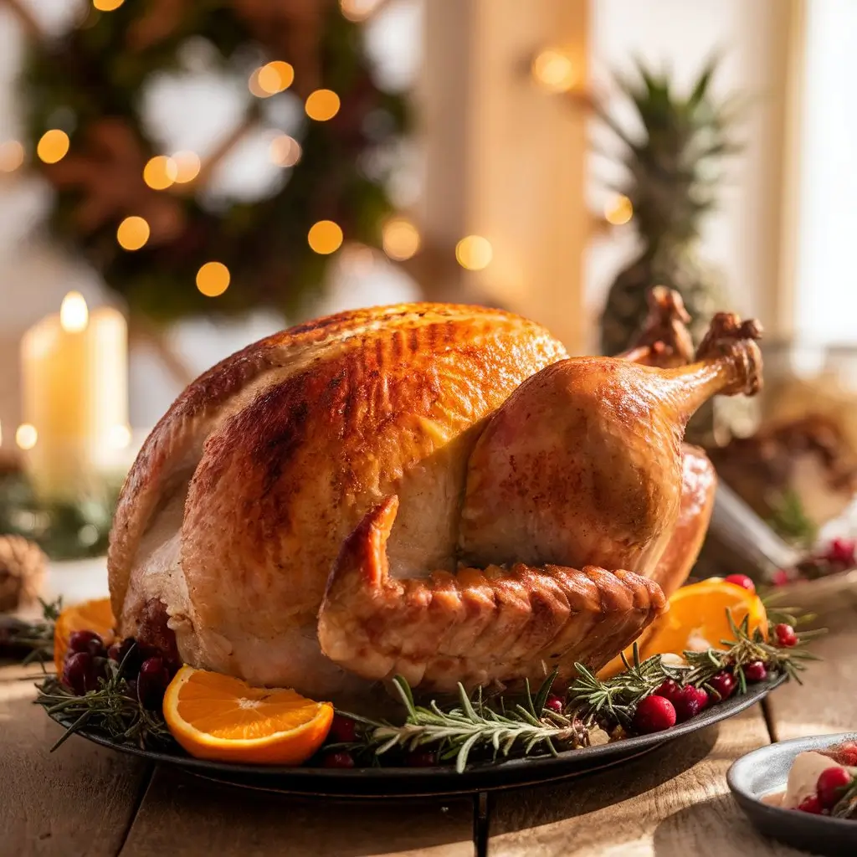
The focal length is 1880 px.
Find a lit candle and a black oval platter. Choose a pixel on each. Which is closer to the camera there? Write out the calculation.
Lit candle: pixel (75, 397), depth ~ 169.3 cm
Black oval platter: pixel (437, 774), depth ~ 86.4 cm
Comparison: 86.4 < 169.3
Closer to the camera: black oval platter
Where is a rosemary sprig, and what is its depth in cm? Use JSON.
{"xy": [690, 672], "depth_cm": 97.5}
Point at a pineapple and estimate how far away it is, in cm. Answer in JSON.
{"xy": [669, 200], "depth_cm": 171.4}
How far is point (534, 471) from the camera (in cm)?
94.6
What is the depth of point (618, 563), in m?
0.96
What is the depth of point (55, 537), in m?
1.61
